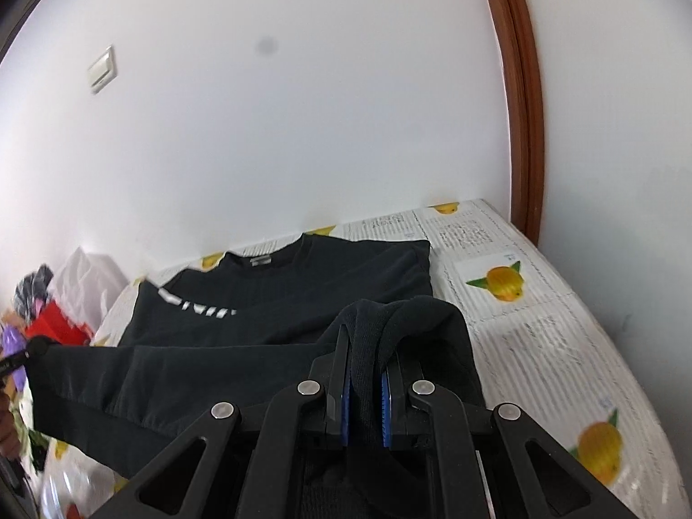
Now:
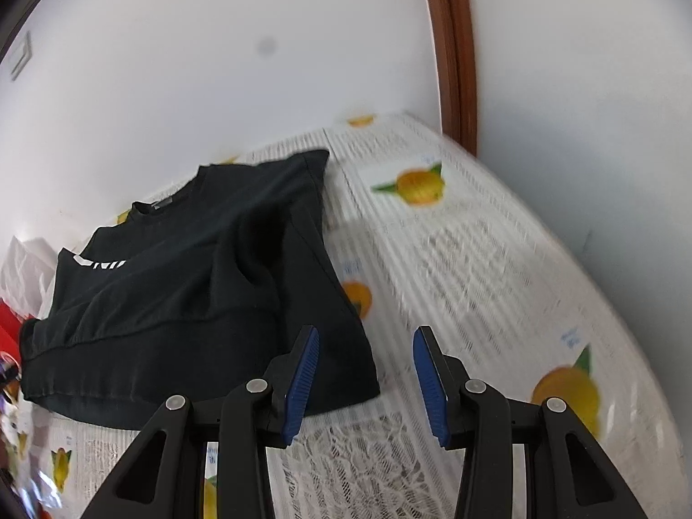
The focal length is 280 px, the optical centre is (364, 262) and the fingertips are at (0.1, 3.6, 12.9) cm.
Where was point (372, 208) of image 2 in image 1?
[470, 301]
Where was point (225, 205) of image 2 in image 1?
[337, 278]
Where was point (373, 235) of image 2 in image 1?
[473, 325]
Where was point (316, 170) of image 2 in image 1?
[424, 262]
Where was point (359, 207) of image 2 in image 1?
[459, 299]
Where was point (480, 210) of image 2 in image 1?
[550, 306]
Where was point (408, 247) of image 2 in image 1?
[499, 336]
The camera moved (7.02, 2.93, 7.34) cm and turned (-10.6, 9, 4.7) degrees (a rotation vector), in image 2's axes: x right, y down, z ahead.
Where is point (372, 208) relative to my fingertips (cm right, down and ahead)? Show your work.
In image 1: (470, 301)
Lens distortion: too large to triangulate
Depth ≈ 27.2 cm
Right of the camera = (x - centre x) · depth / focal length = (372 - 364) · 27.2 / 280 = 0.8 cm
Down from the camera = (y - centre y) · depth / focal length = (208 - 262) · 27.2 / 280 = -5.2 cm
Offset = (right, down, depth) - fingertips = (0.8, -5.2, 27.2) - (0.1, 3.6, 12.9) = (0.7, -8.8, 14.3) cm
Between the fingers? no
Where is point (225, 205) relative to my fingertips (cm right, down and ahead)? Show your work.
In image 1: (337, 278)
Lens distortion: too large to triangulate
Depth ≈ 30.5 cm
Right of the camera ≈ -16.8 cm
Down from the camera ≈ -6.9 cm
Offset = (right, down, depth) - fingertips = (-16.8, -6.9, 30.5) - (0.1, 3.6, 12.9) = (-16.9, -10.5, 17.6) cm
Between the fingers? no
